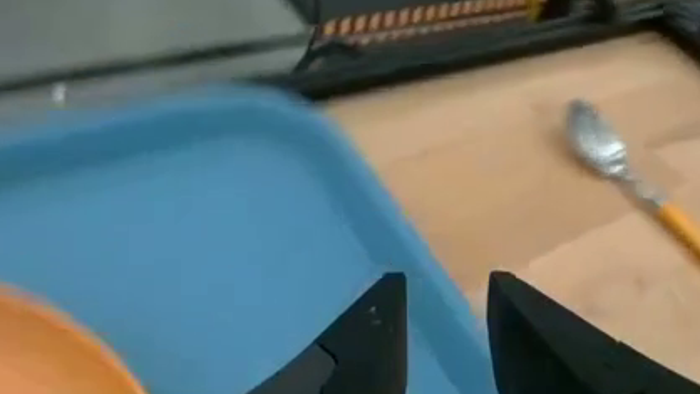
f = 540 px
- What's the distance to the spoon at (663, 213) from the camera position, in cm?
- 34.4 cm
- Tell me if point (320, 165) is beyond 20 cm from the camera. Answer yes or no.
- yes
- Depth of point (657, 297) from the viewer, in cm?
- 30.3 cm
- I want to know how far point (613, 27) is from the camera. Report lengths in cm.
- 48.1 cm
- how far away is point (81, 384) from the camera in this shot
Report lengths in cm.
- 20.7 cm
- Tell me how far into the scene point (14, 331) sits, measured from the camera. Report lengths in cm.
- 20.9 cm
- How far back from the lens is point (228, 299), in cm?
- 26.0 cm
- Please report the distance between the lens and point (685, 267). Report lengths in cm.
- 32.2 cm
